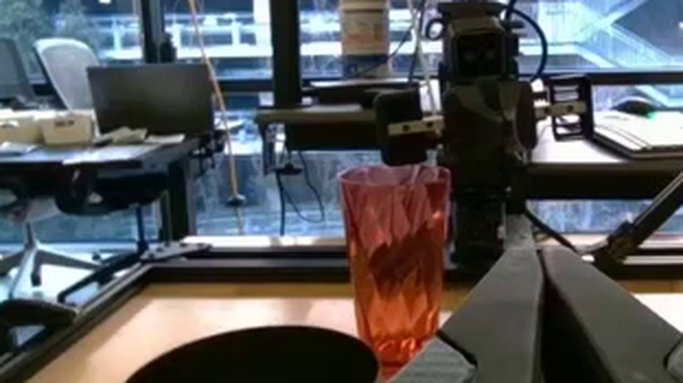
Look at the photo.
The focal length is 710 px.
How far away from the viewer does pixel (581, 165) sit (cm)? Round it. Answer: Around 98 centimetres.
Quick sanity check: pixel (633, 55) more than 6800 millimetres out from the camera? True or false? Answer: False
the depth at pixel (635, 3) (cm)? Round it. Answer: Maybe 308 centimetres.
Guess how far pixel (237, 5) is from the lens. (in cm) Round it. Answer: Roughly 334 centimetres.
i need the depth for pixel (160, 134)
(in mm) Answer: Looks like 2315 millimetres.
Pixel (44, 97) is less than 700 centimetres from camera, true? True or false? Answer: True
